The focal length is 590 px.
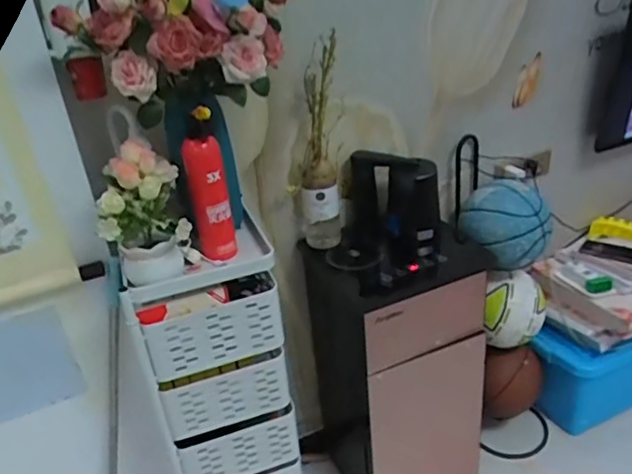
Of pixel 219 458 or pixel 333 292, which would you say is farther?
pixel 333 292

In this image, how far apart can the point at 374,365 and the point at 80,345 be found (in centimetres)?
65.6

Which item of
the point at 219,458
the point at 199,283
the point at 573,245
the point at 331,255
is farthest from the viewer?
the point at 573,245

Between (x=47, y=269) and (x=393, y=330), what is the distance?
737 millimetres

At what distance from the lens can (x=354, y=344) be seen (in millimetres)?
1610

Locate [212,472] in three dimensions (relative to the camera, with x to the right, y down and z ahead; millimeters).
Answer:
(-226, 516, 1290)

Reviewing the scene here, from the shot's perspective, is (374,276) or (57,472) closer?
(57,472)

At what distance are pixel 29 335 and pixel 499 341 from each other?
1.205 m

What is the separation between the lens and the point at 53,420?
1248mm

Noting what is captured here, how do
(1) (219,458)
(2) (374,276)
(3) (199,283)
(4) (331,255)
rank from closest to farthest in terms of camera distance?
(3) (199,283) < (1) (219,458) < (4) (331,255) < (2) (374,276)

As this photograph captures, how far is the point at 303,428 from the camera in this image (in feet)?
5.892

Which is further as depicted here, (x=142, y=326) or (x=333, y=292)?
(x=333, y=292)

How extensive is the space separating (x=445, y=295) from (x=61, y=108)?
87.4 centimetres

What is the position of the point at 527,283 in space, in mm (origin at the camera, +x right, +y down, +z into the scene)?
(615, 134, 1709)

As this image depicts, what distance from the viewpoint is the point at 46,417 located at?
124.0 centimetres

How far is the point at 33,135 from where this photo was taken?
1.012 metres

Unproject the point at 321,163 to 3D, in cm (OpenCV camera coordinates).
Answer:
(1.2, -18.1, 143.8)

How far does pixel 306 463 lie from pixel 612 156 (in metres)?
1.362

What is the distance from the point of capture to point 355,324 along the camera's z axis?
1.560 m

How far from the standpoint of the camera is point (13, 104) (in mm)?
967

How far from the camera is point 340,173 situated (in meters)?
1.512

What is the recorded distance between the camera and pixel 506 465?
5.653 ft

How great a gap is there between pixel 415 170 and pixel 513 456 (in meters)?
0.963
